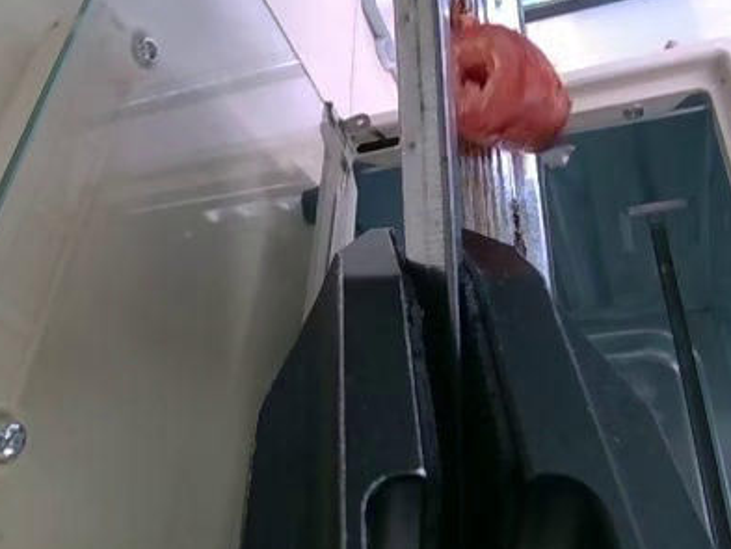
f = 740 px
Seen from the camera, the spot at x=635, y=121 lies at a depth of 26.5 cm.
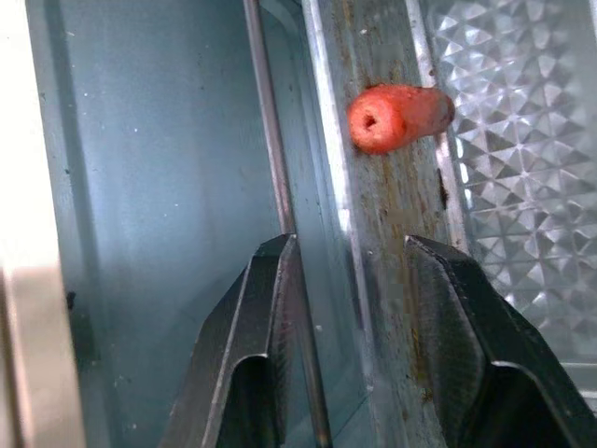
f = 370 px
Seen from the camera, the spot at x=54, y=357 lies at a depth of 7.4 cm.
